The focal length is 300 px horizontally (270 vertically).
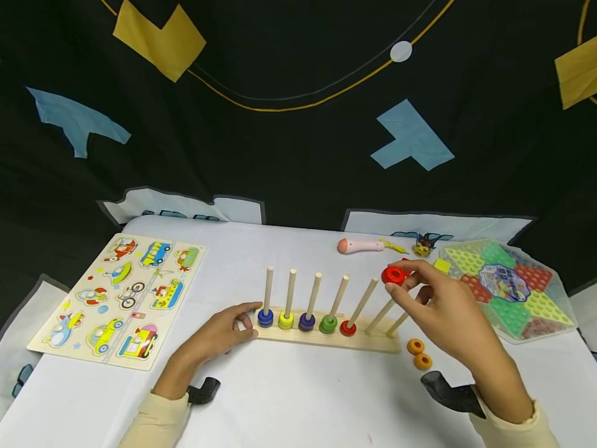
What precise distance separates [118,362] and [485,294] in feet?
2.358

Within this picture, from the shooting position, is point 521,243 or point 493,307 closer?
point 493,307

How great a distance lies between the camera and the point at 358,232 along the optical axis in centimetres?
78.1

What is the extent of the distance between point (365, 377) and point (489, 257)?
0.441 metres

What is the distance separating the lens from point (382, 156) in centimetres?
55.8

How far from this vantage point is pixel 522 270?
71.2 cm

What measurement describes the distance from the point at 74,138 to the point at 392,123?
1.702ft

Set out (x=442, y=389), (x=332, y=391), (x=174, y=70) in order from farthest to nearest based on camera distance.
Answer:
(x=332, y=391), (x=174, y=70), (x=442, y=389)

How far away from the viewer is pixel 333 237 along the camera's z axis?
75.5 centimetres

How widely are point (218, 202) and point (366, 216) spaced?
361 millimetres

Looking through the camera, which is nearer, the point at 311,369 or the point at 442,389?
the point at 442,389

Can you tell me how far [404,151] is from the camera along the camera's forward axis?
53.9cm

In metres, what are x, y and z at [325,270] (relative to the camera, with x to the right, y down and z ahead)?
(0.062, 0.122, 0.709)

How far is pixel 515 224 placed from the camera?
73.4cm

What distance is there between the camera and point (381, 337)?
57.2 cm

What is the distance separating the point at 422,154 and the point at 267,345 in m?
0.467

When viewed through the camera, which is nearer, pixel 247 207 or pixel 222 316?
pixel 222 316

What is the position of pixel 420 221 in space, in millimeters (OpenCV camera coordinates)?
(292, -5, 741)

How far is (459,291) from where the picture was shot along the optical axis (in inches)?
13.60

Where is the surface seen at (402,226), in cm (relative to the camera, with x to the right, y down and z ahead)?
(25.7, 0.6, 75.9)

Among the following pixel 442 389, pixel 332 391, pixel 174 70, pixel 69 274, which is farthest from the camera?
pixel 69 274

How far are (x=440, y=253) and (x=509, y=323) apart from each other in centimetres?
20.1

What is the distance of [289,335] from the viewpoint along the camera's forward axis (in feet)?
1.829
